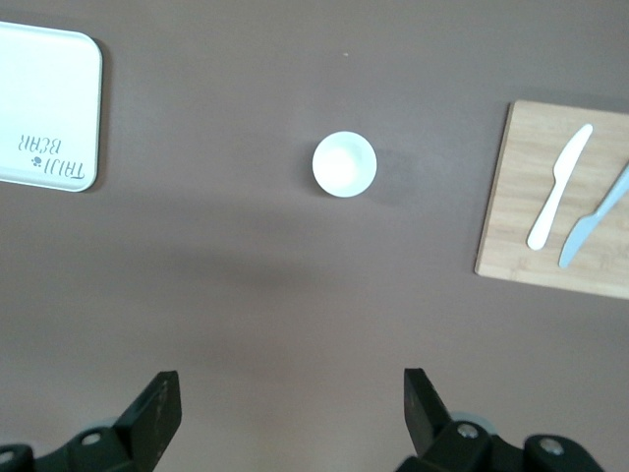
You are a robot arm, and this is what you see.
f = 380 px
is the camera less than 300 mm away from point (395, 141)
No

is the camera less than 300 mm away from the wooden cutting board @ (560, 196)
No

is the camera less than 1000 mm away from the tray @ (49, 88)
Yes

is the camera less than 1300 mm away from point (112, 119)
Yes

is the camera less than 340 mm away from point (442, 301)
No

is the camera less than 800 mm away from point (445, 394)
Yes

